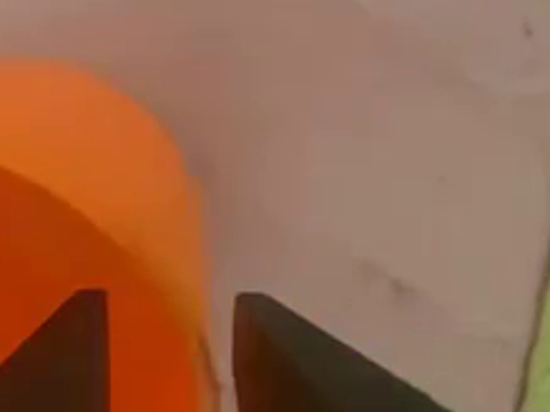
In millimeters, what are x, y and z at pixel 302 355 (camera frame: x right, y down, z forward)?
(2, 15, 87)

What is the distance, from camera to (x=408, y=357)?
0.686 ft

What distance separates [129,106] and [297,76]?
0.126 feet

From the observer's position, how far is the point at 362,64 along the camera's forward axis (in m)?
0.187

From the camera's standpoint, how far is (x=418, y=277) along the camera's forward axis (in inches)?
8.00

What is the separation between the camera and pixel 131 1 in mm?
179

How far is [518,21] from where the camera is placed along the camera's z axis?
0.187 metres

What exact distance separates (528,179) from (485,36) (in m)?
0.034

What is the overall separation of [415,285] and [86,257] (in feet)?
0.256

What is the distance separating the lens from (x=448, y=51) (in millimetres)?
188

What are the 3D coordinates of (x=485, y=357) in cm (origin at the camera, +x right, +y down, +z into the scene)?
(4.9, 3.6, 21.0)

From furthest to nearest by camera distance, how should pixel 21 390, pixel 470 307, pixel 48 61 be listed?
pixel 470 307 > pixel 48 61 > pixel 21 390

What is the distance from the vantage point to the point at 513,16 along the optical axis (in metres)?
0.187

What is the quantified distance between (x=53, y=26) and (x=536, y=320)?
13.2 cm

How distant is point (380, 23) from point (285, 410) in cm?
11.5

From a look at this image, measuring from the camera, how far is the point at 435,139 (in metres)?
0.194

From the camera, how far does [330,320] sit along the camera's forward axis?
0.672 ft

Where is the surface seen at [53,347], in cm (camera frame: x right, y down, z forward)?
(-2.2, 1.4, 7.9)

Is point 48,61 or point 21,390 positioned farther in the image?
point 48,61

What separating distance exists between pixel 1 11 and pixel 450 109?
0.103m

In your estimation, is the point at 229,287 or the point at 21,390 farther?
the point at 229,287

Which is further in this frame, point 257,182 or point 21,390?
point 257,182

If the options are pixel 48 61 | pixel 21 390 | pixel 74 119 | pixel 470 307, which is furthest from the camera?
pixel 470 307
